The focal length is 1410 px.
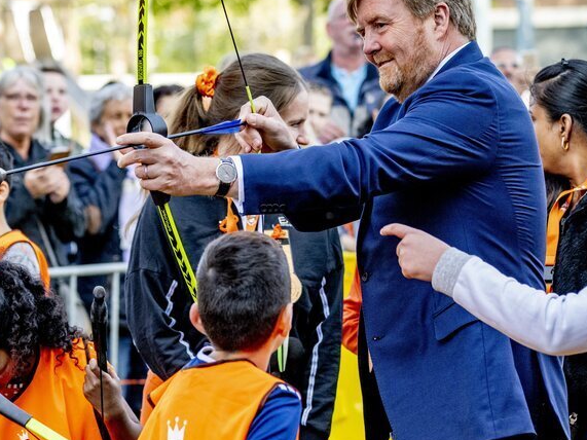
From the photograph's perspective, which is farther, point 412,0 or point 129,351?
point 129,351

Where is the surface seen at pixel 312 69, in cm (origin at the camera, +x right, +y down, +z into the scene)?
(14, -112, 1055)

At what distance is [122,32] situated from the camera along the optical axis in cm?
4852

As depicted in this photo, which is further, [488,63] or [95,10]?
[95,10]

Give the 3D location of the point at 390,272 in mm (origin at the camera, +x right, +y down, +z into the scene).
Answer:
(254, 139, 3692)

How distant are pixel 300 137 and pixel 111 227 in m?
3.77

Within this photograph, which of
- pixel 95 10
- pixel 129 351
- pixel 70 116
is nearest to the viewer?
pixel 129 351

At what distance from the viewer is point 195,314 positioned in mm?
3507

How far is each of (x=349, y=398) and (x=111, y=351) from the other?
1357 millimetres

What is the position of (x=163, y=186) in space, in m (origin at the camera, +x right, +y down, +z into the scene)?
(-0.30, -0.08, 3.34)

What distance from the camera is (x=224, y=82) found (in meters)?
4.68

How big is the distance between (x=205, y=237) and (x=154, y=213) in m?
0.22

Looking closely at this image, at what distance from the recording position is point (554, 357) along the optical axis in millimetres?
3880

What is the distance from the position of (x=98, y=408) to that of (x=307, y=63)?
11233mm

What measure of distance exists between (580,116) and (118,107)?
4.67 m

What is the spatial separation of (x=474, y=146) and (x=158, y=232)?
4.39ft

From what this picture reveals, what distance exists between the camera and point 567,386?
14.4ft

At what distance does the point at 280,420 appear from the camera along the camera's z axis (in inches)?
126

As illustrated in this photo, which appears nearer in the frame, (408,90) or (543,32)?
(408,90)

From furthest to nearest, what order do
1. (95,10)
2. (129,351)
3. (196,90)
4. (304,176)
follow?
(95,10) → (129,351) → (196,90) → (304,176)

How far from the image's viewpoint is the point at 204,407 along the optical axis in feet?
10.7

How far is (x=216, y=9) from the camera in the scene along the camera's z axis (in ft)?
143

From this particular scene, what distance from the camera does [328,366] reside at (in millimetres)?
4861
